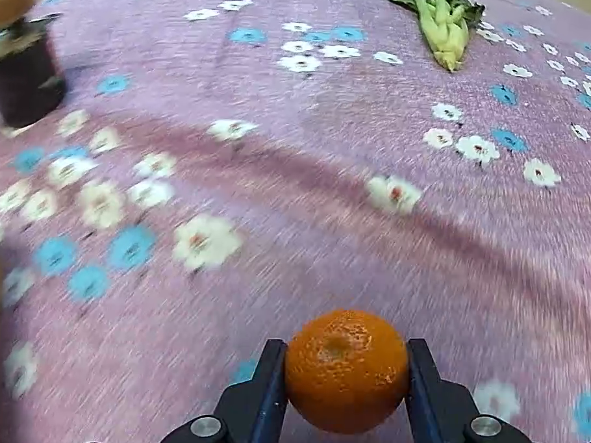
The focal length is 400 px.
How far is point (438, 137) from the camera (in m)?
0.223
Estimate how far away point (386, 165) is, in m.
0.202
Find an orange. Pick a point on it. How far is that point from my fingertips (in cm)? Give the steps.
Where the fingertips would meet: pixel (343, 351), depth ≈ 13.1 cm
Orange: pixel (348, 359), depth ≈ 10.2 cm
Ahead = object depth − fingertip depth = 10.2 − 13.1 = -2.9 cm
Right of the fingertips ≈ 0.1 cm
Down from the fingertips ≈ -0.6 cm
Distance = √(ahead² + right² + down²) = √((-2.9)² + 0.1² + (-0.6)²) = 3.0 cm
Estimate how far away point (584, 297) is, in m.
0.155
